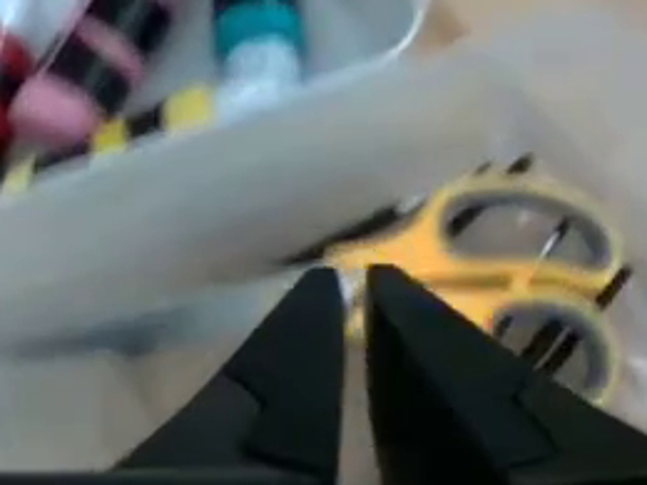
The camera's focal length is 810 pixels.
Can you tell me whether the yellow-handled scissors at pixel 508,269 or the surface at 643,215 is closer to the camera? The yellow-handled scissors at pixel 508,269.
Can you tell me whether the surface at 516,359 or the surface at 80,31 is closer to the camera? The surface at 516,359.
Please report the distance between the lens and the surface at 630,192. (in meters) 0.292 m.
